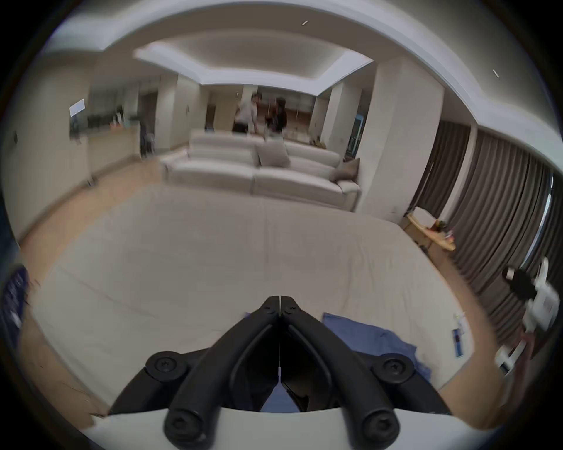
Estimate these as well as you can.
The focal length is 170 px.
- For this image, determine the depth of the spot at (251,228). Report lengths in inches. Just the number.
= 28.0
- For this image, determine the depth of the spot at (264,208). Report lengths in inches. Just the number.
= 35.7
- For this image, determine the depth of the spot at (238,263). Report lengths in inches. Just the number.
= 20.8
- For this image, determine the depth of the spot at (302,192). Report lengths in inches. Just the number.
= 77.0
- For this image, determine the depth of the spot at (300,127). Report lengths in inches. Just the number.
= 197.7
